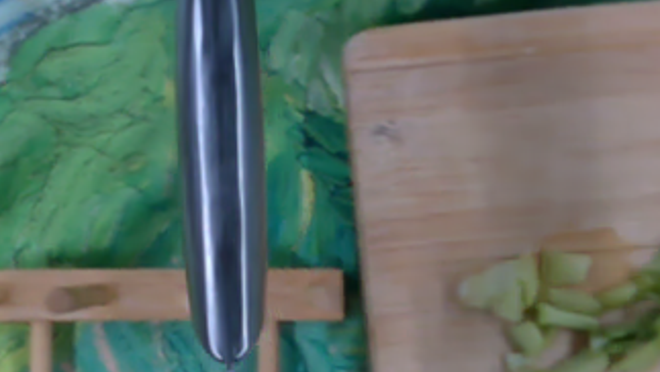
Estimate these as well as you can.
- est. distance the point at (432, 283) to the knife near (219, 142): 22.9 cm
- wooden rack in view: Yep
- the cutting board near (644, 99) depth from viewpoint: 39.5 cm
